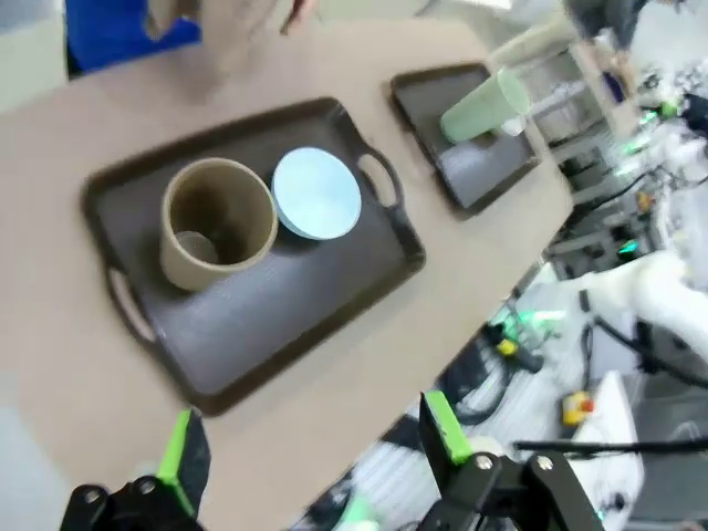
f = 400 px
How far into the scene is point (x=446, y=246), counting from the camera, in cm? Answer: ~64.6 centimetres
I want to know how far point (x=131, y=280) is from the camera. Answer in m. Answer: ~0.386 metres
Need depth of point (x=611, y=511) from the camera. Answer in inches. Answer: ~36.5 inches
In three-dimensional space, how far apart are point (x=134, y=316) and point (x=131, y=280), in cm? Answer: ~4.0 centimetres
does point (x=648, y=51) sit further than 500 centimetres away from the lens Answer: nope
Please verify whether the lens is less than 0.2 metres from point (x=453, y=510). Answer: yep
